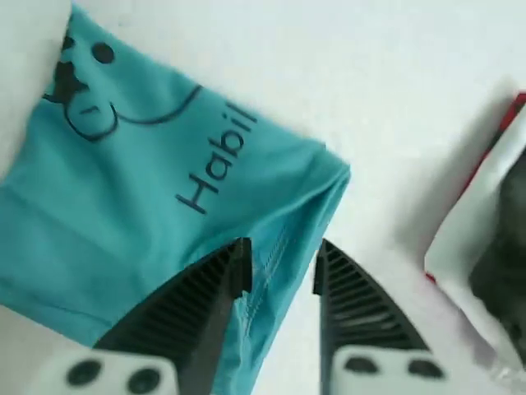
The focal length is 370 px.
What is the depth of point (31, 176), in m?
0.203
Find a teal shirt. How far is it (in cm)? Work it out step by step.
Pixel: (165, 182)
Edge pixels: (22, 147), (301, 279)
Size in the image = sqrt((301 - 22)^2 + (279 - 147)^2) = 309 px
Real size ≈ 17.5 cm
Depth = focal length * real size / size in the image = 370 * 17.5 / 309 = 21.0 cm
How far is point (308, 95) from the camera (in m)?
0.234
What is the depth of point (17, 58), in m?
0.213
